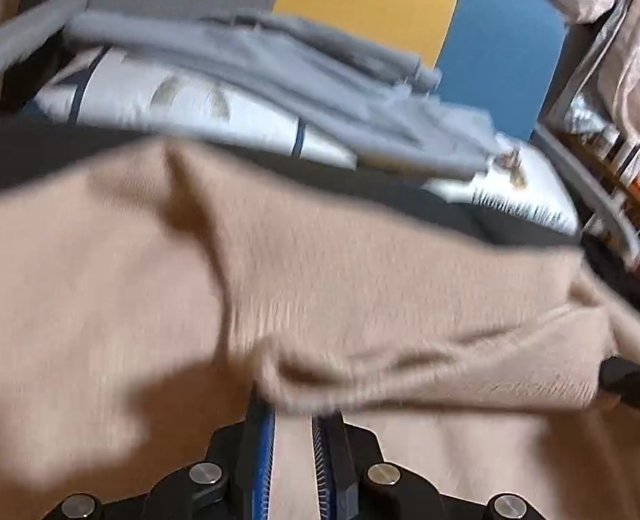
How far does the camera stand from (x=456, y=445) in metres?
0.151

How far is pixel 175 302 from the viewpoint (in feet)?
0.505

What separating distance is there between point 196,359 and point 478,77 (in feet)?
3.162

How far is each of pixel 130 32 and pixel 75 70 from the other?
4.87 inches

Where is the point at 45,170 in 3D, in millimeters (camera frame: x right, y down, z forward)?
(-169, -58, 211)

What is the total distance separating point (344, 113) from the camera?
0.624 metres

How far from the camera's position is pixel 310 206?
0.197 m

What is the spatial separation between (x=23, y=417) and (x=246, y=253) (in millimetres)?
110

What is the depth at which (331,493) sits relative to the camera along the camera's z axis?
2.74 inches

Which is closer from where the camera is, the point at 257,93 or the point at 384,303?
the point at 384,303

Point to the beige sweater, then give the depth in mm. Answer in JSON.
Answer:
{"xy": [90, 296], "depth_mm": 144}

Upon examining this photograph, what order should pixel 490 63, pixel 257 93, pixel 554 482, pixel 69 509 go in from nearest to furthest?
pixel 69 509 < pixel 554 482 < pixel 257 93 < pixel 490 63

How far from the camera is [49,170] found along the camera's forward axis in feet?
0.698

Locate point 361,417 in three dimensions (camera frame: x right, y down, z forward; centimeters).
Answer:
(1.7, 6.0, 14.9)

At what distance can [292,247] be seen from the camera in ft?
0.589

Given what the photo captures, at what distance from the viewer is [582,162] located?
3.966 ft

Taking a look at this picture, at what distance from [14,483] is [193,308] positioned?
0.095 metres

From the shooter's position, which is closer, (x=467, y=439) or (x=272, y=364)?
(x=272, y=364)
